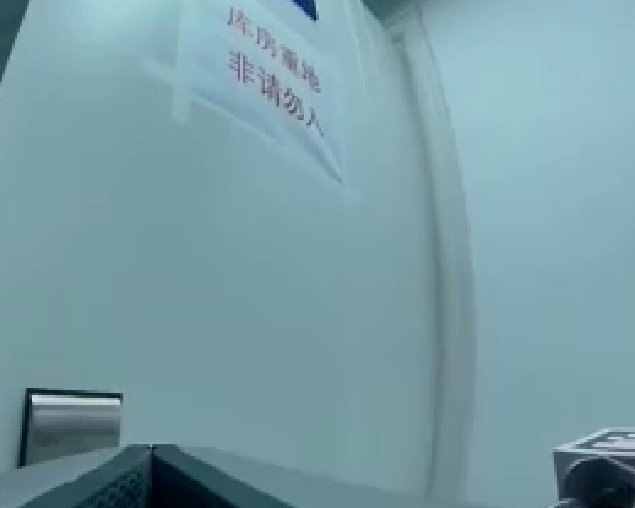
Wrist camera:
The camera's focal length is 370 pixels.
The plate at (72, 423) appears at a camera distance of 191mm.
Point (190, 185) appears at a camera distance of 320mm.
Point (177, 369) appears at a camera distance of 280mm.
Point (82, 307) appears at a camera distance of 216mm.
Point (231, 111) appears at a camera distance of 387mm.
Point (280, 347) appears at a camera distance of 397mm.
